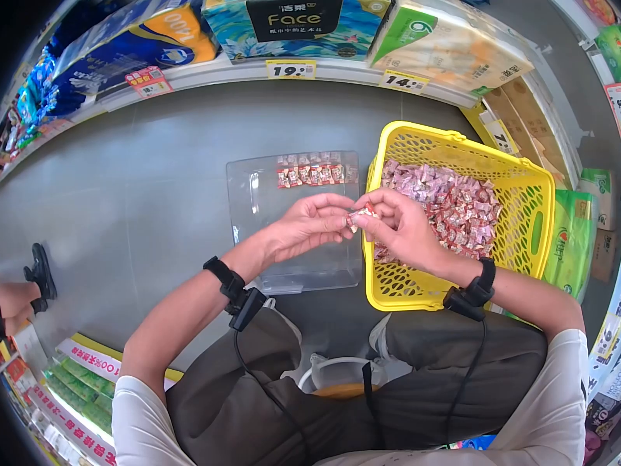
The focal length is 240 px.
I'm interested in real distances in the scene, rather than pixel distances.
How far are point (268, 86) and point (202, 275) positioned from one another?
0.461m

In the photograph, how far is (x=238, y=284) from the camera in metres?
0.310

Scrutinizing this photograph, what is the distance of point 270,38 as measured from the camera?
30.8 centimetres

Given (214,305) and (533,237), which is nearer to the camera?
(214,305)

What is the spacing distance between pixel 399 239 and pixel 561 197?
46.6cm

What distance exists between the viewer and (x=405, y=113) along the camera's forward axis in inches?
21.42

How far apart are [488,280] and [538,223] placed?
360 mm

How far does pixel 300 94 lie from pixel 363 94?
0.527 feet

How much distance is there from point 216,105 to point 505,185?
78.3 cm

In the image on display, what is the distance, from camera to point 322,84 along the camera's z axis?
19.90 inches

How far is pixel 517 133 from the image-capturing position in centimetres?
36.5

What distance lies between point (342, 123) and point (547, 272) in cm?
65.0

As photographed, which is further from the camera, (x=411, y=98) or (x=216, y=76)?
(x=411, y=98)

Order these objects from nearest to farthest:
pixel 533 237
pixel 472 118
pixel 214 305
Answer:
pixel 214 305
pixel 533 237
pixel 472 118

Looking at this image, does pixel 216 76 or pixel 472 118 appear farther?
pixel 472 118

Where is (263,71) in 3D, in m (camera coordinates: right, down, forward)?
(-0.107, -0.335, 0.409)

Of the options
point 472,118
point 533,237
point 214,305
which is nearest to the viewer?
point 214,305

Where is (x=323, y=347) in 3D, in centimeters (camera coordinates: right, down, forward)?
(3.1, 33.6, 64.9)

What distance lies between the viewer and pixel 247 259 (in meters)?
0.325

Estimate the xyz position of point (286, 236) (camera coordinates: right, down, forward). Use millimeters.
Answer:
(-34, 5, 337)

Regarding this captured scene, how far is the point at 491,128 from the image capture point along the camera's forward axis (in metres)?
0.423

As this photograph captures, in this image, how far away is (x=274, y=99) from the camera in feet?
1.704

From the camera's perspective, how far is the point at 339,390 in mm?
488
